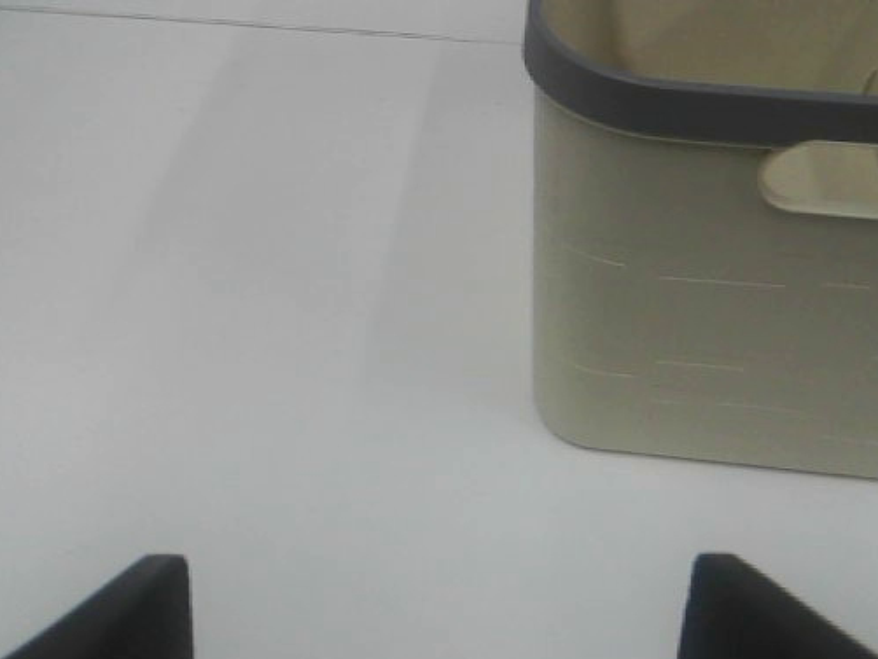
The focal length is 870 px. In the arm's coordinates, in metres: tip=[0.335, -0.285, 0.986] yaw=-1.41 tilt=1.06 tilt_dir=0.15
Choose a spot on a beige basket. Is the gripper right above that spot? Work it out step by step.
Beige basket: pixel (733, 298)
Spot straight below the gripper: below the image
Offset right in the image ≈ 0.117 m
Offset up in the image ≈ 0.180 m
Image right, in the arm's axes = (cos(yaw), sin(yaw)) = (cos(-1.41), sin(-1.41)) = (0.160, -0.987)
Image up, in the arm's axes = (-sin(yaw), cos(yaw)) = (0.987, 0.160)
Move = offset right × image right + offset up × image up = 0.117 × (0.160, -0.987) + 0.180 × (0.987, 0.160) = (0.196, -0.087) m
Goal = tip + move = (0.335, -0.285) + (0.196, -0.087) = (0.531, -0.372) m
Length of the move = √(0.196² + (-0.087)²) = 0.214 m
Lined up (within 0.02 m)? 0.214 ≥ 0.02, so no
